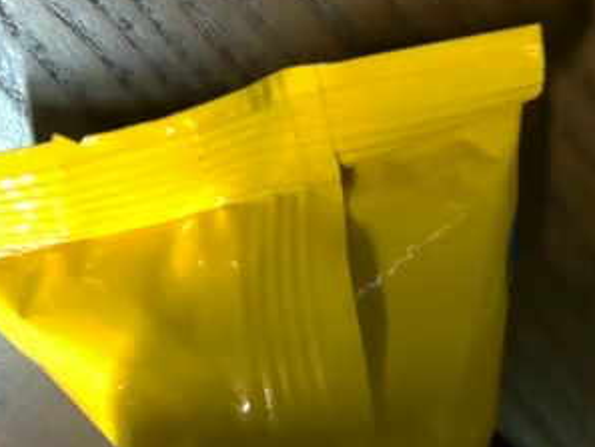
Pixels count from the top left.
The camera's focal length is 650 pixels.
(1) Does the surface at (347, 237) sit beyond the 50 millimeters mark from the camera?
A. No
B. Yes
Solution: B
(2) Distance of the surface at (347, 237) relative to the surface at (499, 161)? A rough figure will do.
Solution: 20 millimeters
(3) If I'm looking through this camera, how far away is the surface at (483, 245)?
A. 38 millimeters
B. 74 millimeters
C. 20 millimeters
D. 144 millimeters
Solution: B
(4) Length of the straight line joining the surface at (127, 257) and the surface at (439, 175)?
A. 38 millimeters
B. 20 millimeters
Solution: A
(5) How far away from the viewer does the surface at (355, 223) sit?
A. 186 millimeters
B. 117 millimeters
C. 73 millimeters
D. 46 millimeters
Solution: C
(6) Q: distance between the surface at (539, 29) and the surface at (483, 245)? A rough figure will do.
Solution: 25 millimeters
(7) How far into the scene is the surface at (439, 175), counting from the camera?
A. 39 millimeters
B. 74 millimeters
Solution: B
